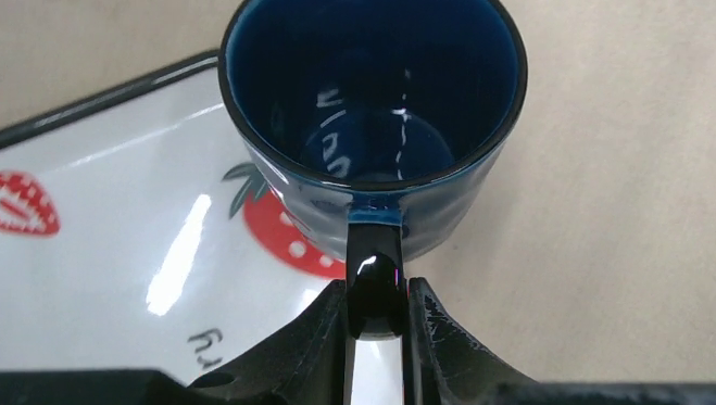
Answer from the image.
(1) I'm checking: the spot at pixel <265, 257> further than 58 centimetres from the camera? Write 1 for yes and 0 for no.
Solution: 0
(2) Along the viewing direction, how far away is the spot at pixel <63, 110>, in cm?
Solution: Maybe 23.2 centimetres.
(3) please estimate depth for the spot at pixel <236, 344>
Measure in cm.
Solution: 24.7 centimetres.
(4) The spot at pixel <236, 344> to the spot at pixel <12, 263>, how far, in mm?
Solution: Close to 116 millimetres.
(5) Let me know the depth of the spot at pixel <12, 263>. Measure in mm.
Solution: The camera is 246 millimetres from the spot at pixel <12, 263>.
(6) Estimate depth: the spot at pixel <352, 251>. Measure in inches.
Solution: Roughly 4.9 inches.
